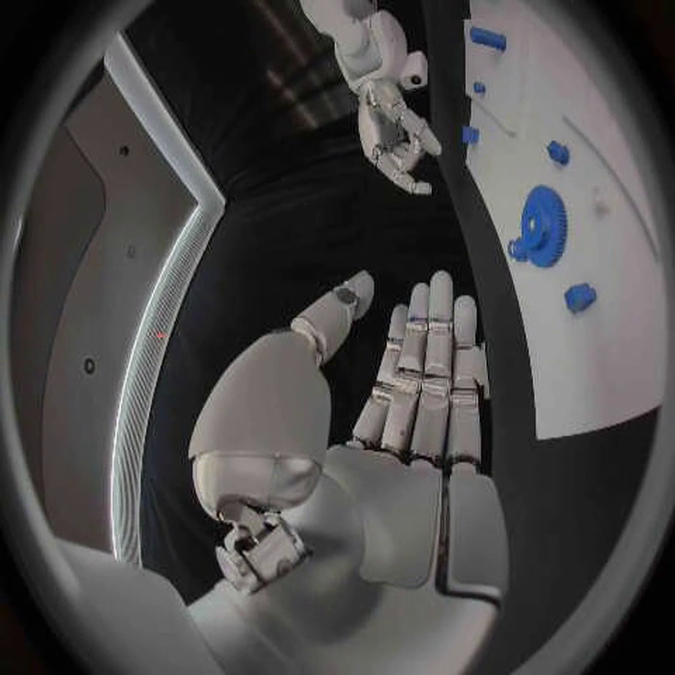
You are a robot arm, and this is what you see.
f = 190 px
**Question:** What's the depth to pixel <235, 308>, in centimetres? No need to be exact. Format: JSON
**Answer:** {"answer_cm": 88}

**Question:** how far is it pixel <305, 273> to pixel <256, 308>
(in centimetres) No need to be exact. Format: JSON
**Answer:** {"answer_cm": 26}

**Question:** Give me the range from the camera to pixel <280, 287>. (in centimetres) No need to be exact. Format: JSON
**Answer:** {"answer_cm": 83}

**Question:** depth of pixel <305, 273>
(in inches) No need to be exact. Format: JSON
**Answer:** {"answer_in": 32}

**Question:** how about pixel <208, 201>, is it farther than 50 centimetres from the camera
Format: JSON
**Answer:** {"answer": true}

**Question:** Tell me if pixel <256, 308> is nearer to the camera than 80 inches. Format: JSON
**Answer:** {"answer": true}

